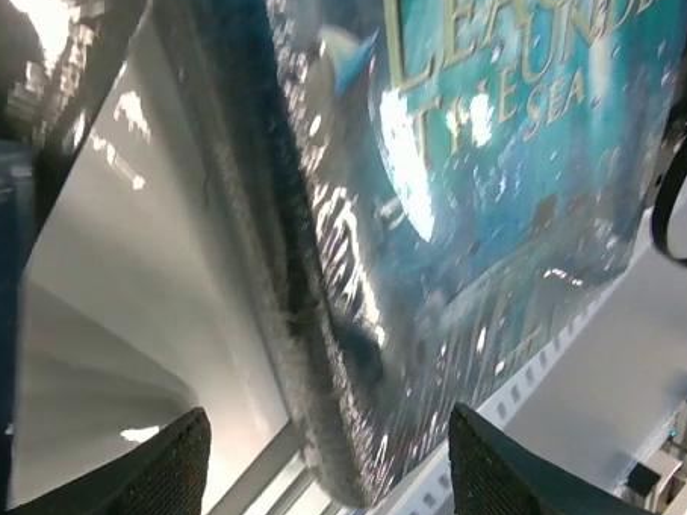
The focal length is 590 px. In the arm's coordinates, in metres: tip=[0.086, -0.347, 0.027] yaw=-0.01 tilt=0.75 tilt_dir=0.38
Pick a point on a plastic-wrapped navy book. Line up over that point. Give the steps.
Plastic-wrapped navy book: at (432, 143)
Where the gripper would land: (320, 412)
Error right in the image ~ 0.025 m
Error up in the image ~ 0.065 m
Image right, in the arm's axes = (cos(yaw), sin(yaw)) = (cos(-0.01), sin(-0.01)) = (1.000, -0.010)
Image up, in the arm's axes = (-sin(yaw), cos(yaw)) = (0.010, 1.000)
Move = error right * image right + error up * image up = 0.025 * (1.000, -0.010) + 0.065 * (0.010, 1.000) = (0.026, 0.065) m
New position = tip + move = (0.086, -0.347) + (0.026, 0.065) = (0.112, -0.282) m
Length of the move = sqrt(0.026**2 + 0.065**2) = 0.070 m
Already lined up (within 0.02 m)? 0.070 >= 0.02, so no
